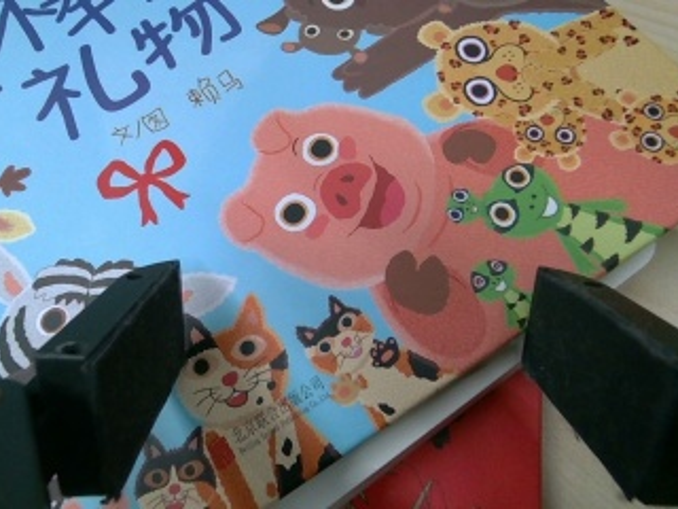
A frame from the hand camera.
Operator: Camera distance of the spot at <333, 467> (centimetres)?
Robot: 9.4 cm
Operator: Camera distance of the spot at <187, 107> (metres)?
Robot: 0.136 m
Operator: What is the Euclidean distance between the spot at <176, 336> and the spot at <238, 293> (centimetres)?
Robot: 1.8 cm
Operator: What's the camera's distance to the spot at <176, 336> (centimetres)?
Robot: 9.1 cm
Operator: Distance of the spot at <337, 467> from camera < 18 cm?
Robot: Yep
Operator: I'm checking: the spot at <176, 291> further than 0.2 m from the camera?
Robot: Nope
